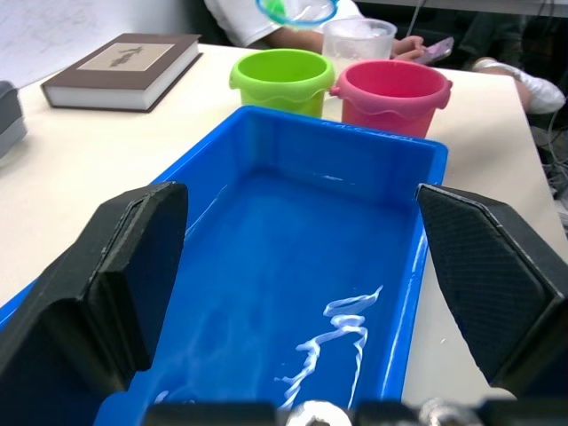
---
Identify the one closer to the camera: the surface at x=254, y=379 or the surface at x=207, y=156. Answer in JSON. {"value": "surface at x=254, y=379"}
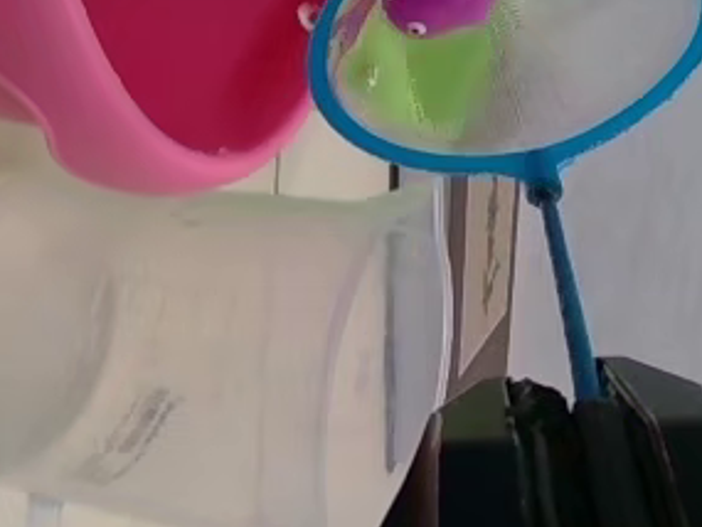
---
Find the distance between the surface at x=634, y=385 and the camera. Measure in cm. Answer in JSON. {"value_cm": 7.6}
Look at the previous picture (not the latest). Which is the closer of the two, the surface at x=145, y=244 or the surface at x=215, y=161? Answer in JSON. {"value": "surface at x=145, y=244"}
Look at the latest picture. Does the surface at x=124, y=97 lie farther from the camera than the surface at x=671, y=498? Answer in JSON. {"value": true}
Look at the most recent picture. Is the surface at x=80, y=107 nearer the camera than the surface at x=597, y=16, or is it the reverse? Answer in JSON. {"value": "surface at x=80, y=107"}
